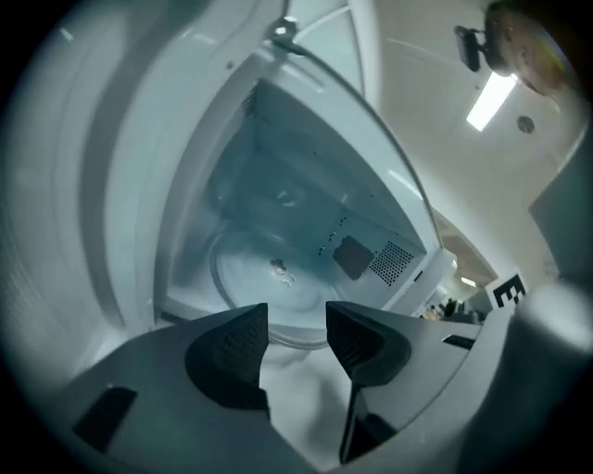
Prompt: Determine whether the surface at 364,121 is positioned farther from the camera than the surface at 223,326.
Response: Yes

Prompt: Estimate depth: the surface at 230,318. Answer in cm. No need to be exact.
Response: 6

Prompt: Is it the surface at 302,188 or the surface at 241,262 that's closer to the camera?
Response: surface at 241,262

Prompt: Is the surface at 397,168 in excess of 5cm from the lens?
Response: Yes

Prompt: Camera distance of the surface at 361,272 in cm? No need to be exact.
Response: 26

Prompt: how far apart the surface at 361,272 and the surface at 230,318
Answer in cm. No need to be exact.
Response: 26

